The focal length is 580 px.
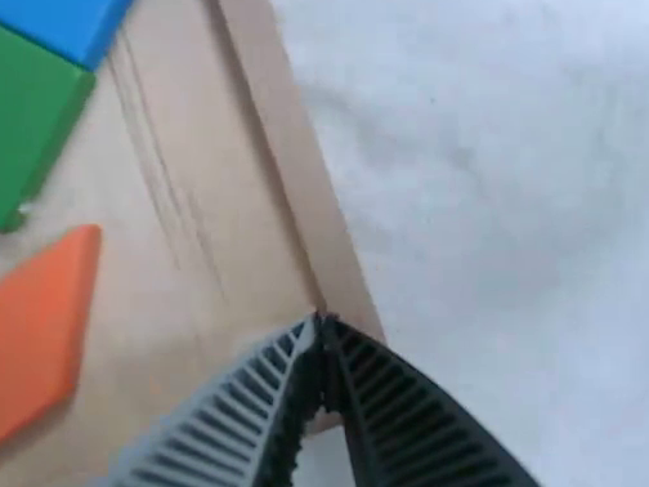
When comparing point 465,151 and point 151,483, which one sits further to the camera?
point 465,151

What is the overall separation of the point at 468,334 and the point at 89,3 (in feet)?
0.352

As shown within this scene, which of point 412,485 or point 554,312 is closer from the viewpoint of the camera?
point 412,485

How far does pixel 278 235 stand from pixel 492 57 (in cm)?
6.2

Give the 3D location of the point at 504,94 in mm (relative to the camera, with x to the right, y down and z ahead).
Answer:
(40, -33, 128)

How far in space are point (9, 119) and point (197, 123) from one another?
3.7cm

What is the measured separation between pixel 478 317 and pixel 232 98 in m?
0.073

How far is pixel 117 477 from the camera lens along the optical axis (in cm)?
8.6

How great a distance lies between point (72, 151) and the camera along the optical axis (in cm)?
12.8

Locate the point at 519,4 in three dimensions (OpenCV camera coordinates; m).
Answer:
(0.044, -0.053, 0.127)

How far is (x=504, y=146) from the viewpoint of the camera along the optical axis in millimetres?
129

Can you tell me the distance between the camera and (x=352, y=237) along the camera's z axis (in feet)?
0.425

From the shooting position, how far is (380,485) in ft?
0.283

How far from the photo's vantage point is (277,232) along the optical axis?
0.130 meters

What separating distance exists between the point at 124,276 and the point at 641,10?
130 mm

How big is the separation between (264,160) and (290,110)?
12 millimetres

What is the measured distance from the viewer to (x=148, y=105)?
0.128 m

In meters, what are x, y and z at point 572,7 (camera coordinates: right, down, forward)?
(0.056, -0.053, 0.128)

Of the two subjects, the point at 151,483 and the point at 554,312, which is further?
the point at 554,312

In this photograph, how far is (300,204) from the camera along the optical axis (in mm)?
129

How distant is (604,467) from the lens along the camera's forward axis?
0.438 ft
